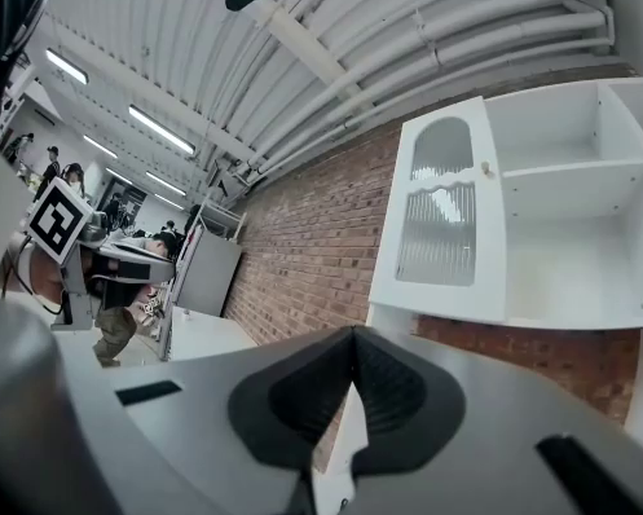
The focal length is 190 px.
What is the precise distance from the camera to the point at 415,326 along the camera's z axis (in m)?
0.660

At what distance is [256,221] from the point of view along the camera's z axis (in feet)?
8.290

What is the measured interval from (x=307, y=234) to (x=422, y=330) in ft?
3.408

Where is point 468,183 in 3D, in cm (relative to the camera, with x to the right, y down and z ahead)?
(33.9, -16.7, 35.3)

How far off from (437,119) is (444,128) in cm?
5.8

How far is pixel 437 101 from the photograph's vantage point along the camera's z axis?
0.891 metres

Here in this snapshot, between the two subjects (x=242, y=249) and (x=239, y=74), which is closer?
(x=239, y=74)

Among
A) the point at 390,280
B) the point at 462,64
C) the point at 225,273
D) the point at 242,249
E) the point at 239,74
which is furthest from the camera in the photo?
the point at 242,249

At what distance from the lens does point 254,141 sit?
2.525m

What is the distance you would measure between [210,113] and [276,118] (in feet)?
3.565

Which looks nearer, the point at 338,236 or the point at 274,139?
the point at 338,236

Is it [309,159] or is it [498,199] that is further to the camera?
[309,159]

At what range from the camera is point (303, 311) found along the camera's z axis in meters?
1.193

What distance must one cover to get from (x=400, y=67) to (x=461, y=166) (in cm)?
114.7

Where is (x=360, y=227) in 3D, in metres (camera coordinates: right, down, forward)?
(0.213, -0.167, 1.055)

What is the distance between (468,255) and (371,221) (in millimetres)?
706

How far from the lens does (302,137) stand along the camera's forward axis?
1.603 m

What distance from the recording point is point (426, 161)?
0.467 m

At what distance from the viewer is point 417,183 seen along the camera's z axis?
18.41 inches

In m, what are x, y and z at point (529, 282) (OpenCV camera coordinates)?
(0.562, 0.092, 0.362)

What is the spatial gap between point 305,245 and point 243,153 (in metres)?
2.253

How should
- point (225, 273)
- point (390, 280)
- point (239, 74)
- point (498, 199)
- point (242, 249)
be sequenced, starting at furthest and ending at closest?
point (242, 249) > point (225, 273) > point (239, 74) > point (390, 280) > point (498, 199)

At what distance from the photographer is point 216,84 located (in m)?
1.649
